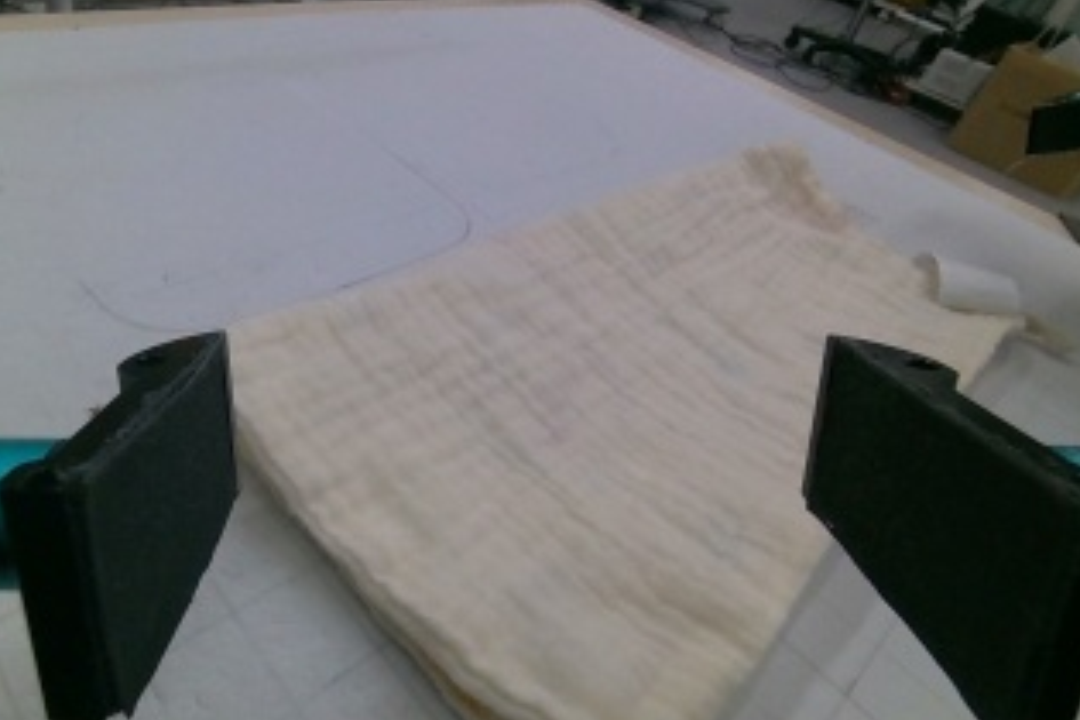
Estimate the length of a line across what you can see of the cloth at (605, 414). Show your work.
Physical size: about 13.6 cm
Opposite edges: (420, 265), (807, 577)
Size in pixels = sqrt((807 - 420)^2 + (577 - 265)^2) = 497 px
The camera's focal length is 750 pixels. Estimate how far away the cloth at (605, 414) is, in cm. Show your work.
Depth = focal length * physical size / size in pixels = 750 * 13.6 / 497 = 20.5 cm
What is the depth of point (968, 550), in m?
0.070
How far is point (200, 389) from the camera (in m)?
0.089
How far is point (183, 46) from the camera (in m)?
0.373
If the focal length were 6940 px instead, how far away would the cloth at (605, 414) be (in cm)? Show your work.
Depth = focal length * physical size / size in pixels = 6940 * 13.6 / 497 = 189.9 cm
